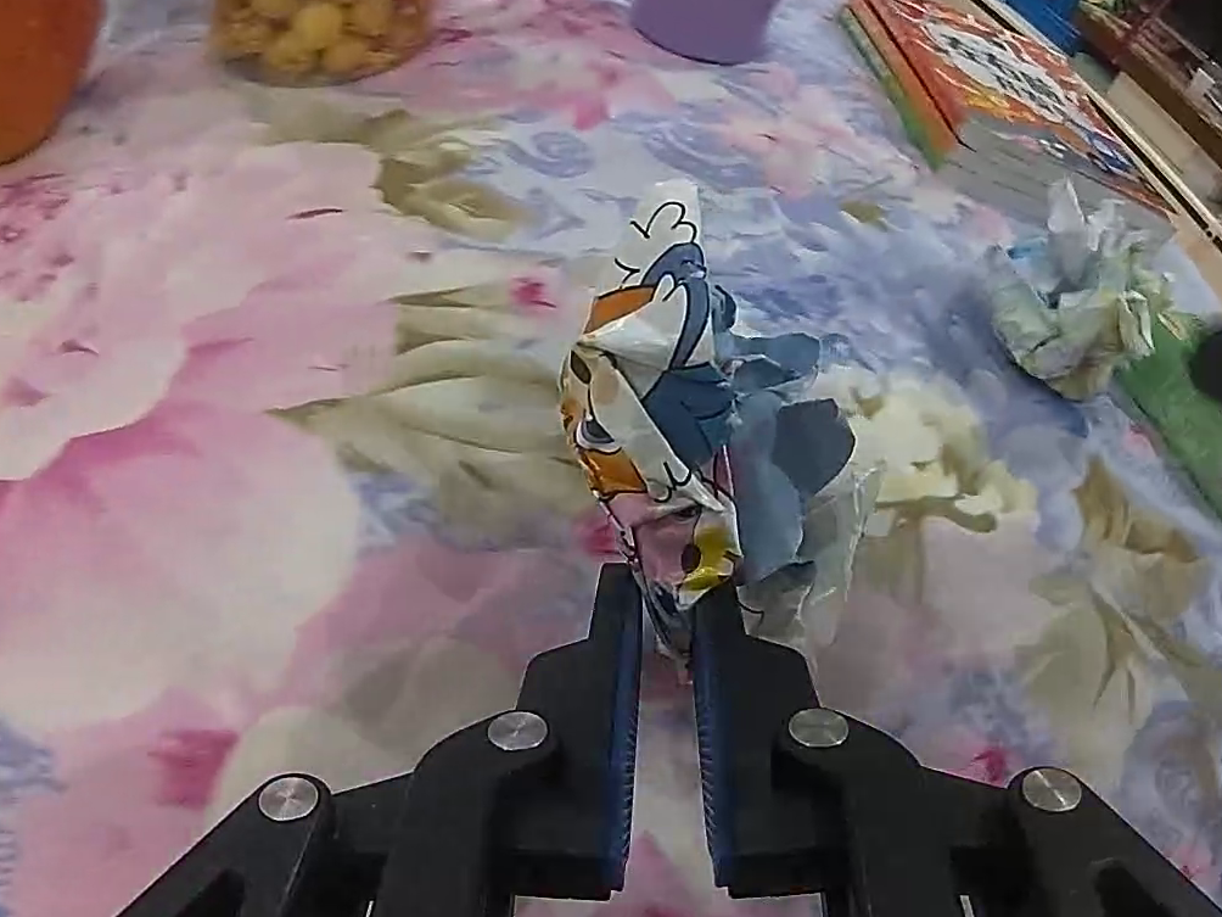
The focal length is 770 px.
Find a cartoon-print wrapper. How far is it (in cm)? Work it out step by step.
Pixel: (643, 387)
Edges: (566, 422), (732, 417)
Apparent span = √((732 - 566)² + (422 - 417)²) = 166 px
Physical span ≈ 2.6 cm
Distance from the camera = focal length × physical span / apparent span = 770 × 2.6 / 166 = 12.1 cm
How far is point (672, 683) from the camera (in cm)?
14.3
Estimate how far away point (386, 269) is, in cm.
18.4
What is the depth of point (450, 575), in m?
0.142
